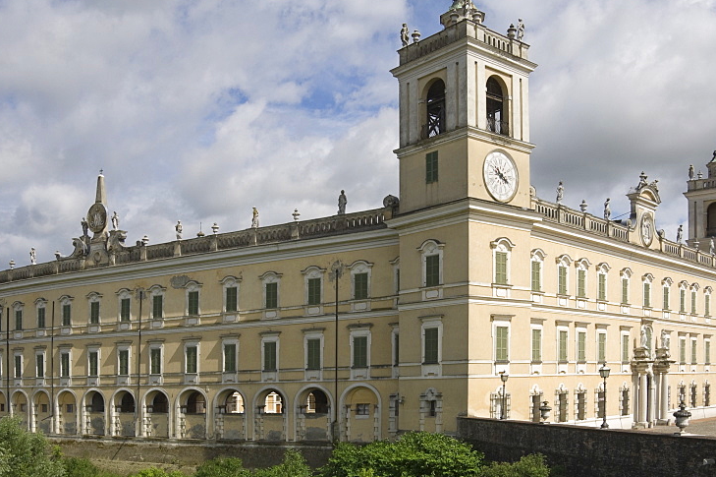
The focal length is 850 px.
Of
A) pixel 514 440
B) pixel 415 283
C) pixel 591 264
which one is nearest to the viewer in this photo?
pixel 514 440

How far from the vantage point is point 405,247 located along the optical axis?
3216 centimetres

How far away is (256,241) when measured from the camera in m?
38.6

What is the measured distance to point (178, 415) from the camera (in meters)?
40.6

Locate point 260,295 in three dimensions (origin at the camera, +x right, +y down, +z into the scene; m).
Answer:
(-4.42, 2.59, 38.32)

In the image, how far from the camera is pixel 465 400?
29325 millimetres

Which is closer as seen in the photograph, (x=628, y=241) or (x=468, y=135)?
(x=468, y=135)

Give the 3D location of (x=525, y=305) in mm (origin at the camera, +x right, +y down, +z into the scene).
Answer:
(6306, 2515, 31944)

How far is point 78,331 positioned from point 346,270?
61.7 feet

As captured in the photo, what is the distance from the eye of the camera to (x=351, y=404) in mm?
34662

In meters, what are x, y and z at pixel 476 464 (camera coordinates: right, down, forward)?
(3.86, 7.33, 27.33)

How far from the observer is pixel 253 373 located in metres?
38.3

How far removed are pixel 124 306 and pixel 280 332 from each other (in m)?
11.0

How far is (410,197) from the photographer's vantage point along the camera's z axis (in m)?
32.2

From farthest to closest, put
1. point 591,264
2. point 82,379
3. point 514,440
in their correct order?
point 82,379 > point 591,264 > point 514,440

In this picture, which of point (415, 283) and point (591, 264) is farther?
point (591, 264)

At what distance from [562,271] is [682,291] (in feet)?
44.5

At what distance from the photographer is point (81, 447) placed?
4363 cm

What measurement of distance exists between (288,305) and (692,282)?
23535 millimetres

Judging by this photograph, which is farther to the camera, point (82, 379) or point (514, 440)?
point (82, 379)

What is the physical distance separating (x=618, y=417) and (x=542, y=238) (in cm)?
1055

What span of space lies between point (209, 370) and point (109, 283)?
28.5ft

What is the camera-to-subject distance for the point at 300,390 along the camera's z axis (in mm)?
36211
